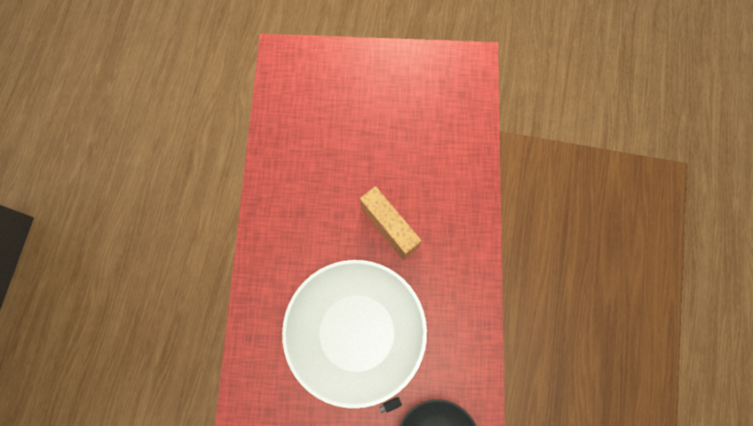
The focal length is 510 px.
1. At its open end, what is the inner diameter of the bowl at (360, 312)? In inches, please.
7.1
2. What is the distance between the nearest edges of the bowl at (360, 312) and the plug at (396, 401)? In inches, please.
1.2
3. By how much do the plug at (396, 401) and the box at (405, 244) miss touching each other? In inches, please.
7.6
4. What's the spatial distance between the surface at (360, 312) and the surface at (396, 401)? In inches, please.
5.2
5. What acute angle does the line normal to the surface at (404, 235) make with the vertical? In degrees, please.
0
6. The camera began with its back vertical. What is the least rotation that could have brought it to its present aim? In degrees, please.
75
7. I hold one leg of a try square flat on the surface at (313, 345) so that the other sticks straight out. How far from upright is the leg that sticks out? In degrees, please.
43
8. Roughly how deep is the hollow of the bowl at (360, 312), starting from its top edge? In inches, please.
2.9
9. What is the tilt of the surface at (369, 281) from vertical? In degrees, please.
38
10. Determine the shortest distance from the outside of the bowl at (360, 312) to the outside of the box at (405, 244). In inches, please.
1.3
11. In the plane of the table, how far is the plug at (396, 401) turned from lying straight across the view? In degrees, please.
24
